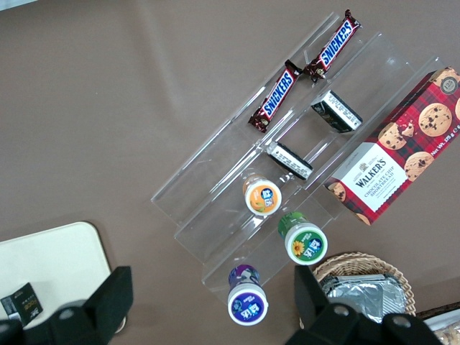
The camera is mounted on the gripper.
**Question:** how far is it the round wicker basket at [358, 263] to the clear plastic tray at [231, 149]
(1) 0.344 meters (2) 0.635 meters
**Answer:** (1)

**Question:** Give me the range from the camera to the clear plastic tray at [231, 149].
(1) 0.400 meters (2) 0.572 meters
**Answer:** (2)

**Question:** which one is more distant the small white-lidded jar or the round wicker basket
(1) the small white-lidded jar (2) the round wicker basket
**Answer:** (2)

